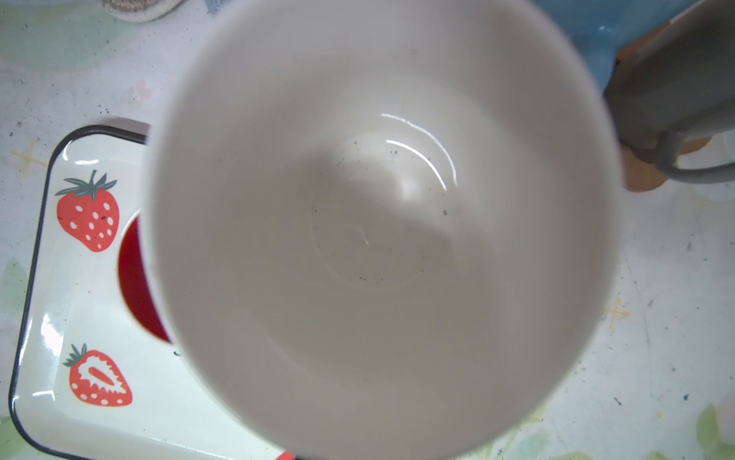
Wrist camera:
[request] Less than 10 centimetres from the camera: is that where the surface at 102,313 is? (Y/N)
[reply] N.
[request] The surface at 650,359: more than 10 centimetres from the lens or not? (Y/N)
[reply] Y.
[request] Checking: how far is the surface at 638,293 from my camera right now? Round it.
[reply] 22 centimetres.
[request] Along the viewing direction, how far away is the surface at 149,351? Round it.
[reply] 23 centimetres.
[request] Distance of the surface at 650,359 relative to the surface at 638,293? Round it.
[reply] 6 centimetres.
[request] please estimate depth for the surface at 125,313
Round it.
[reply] 23 centimetres.
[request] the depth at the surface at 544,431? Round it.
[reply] 23 centimetres.
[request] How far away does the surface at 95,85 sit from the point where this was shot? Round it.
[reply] 22 centimetres.
